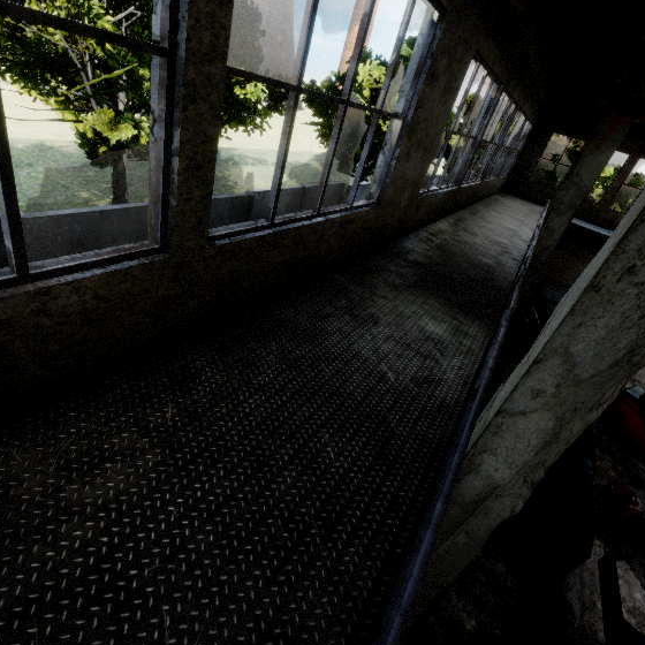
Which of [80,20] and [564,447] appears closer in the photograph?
[564,447]

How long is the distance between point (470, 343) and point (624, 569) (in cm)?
667

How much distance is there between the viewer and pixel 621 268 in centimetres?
174

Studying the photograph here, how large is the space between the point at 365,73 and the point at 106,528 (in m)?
20.6

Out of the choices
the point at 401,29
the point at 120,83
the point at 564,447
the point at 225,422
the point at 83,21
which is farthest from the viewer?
the point at 120,83

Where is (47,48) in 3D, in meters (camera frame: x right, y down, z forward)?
(-7.44, -7.43, 9.81)

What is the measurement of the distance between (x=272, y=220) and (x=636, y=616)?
30.5 ft

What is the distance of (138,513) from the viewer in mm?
2181

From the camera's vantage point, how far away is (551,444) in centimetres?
222

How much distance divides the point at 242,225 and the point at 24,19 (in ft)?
6.94

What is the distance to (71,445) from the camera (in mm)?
2402

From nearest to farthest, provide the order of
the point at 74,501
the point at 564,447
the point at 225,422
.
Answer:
the point at 74,501 < the point at 564,447 < the point at 225,422

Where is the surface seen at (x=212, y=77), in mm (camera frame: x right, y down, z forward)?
(-721, -1614, 2377)

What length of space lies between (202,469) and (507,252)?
9.38 metres

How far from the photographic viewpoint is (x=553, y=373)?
2068mm

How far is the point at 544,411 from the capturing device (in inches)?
85.5

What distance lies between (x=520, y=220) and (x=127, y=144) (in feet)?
47.5

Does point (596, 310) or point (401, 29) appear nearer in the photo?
point (596, 310)

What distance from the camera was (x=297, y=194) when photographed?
12.4 m

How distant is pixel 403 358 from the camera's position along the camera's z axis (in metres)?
4.20

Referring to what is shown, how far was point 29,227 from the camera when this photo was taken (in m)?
6.12

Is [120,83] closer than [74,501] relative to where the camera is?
No

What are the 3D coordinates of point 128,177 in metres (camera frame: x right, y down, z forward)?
(-10.35, -7.76, 19.55)
